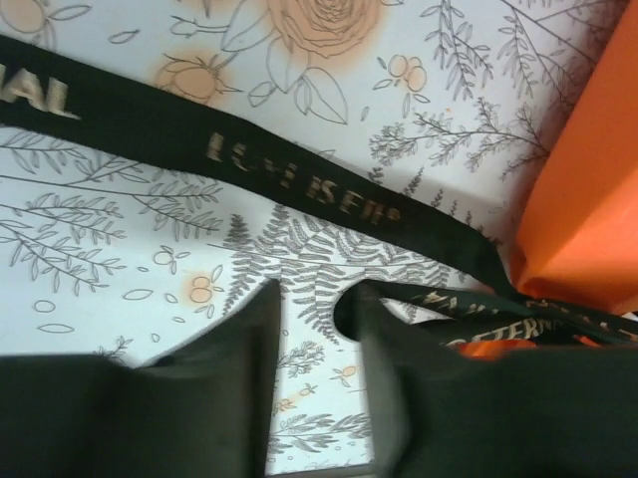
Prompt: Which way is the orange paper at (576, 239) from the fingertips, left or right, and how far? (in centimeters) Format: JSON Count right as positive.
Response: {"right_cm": 11.0}

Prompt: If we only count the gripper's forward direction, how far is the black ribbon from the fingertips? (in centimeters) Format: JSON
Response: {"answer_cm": 2.7}

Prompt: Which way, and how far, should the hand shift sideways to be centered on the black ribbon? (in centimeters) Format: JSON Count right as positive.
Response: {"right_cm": -6.5}

